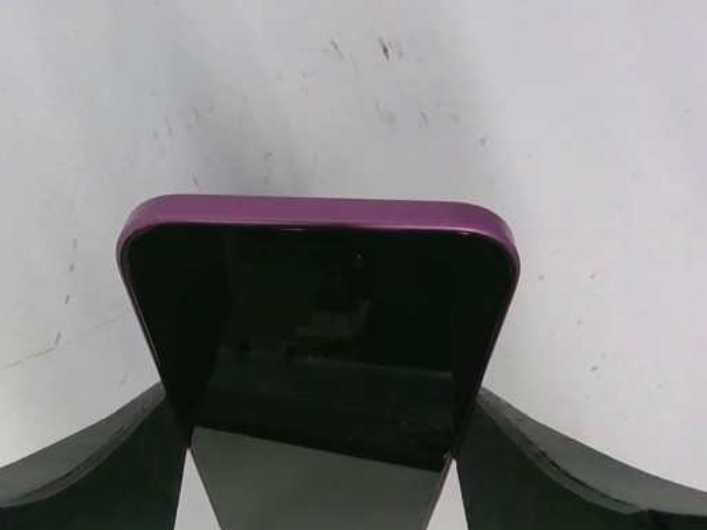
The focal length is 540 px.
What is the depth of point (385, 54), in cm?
24.3
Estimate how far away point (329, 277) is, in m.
0.096
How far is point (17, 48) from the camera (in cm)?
24.8
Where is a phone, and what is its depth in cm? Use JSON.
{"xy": [321, 332], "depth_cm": 10.6}
